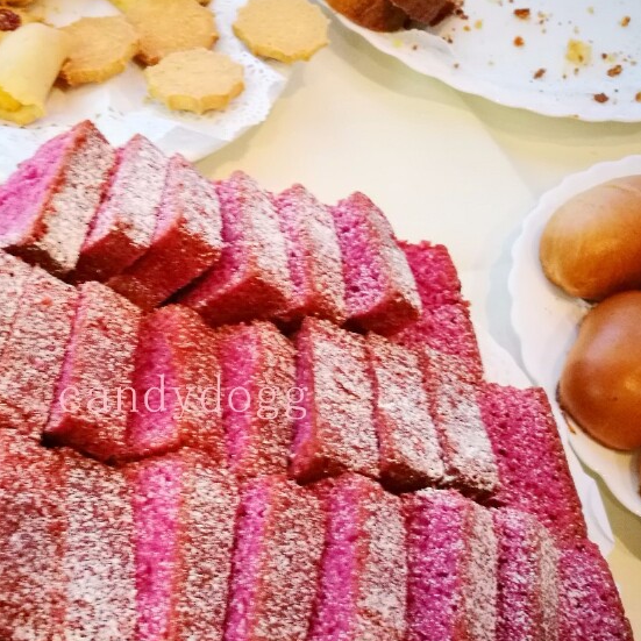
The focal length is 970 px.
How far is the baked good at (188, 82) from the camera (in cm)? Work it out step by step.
Edges: (145, 81), (244, 81)
Physical size ≈ 5.7 cm
Size in the image = 244 − 145 = 99 px
Distance = focal length × physical size / size in the image = 970 × 5.7 / 99 = 55.8 cm
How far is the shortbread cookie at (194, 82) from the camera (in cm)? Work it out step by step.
Edges: (145, 82), (244, 82)
Physical size ≈ 5.7 cm
Size in the image = 244 − 145 = 99 px
Distance = focal length × physical size / size in the image = 970 × 5.7 / 99 = 55.8 cm
